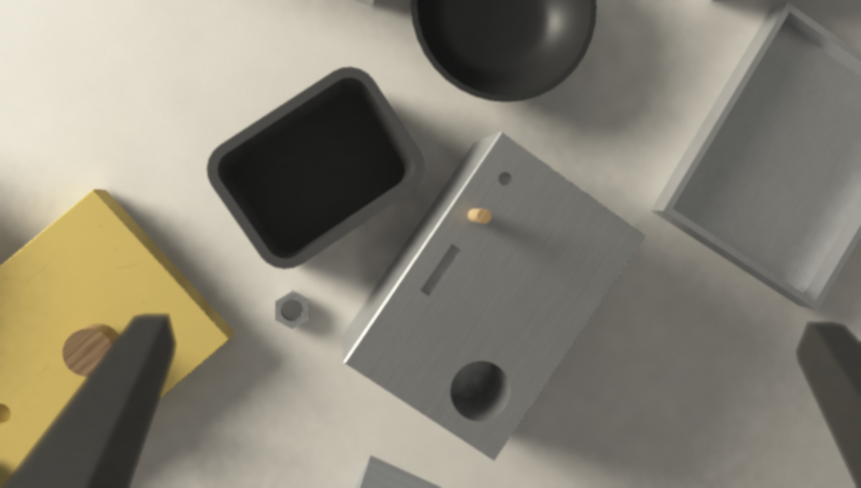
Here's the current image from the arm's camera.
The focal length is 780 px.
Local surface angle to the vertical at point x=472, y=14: 90 degrees
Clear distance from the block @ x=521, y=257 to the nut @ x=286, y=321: 19mm
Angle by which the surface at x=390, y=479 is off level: 45 degrees
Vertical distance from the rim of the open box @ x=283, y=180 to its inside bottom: 45mm
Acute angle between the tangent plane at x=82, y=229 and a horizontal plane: 0 degrees
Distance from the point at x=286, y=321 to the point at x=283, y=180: 69mm
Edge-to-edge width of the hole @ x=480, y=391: 26mm
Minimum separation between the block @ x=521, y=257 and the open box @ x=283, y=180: 15mm
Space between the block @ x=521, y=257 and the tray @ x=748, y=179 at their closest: 31mm
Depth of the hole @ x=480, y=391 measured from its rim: 41mm
